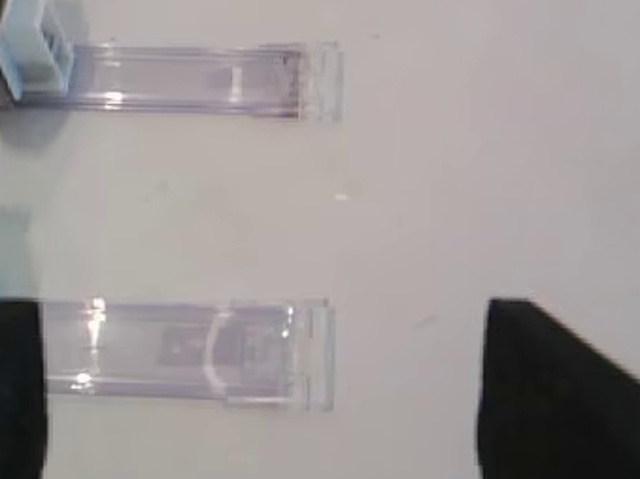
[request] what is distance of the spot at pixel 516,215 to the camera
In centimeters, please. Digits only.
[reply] 36.7
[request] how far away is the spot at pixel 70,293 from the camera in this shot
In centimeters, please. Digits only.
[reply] 34.7
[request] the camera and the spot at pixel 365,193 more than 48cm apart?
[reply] no
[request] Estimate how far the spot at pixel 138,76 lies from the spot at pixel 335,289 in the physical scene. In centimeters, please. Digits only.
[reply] 13.5
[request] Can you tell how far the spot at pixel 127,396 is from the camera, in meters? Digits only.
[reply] 0.328
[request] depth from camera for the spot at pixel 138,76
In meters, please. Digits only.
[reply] 0.400
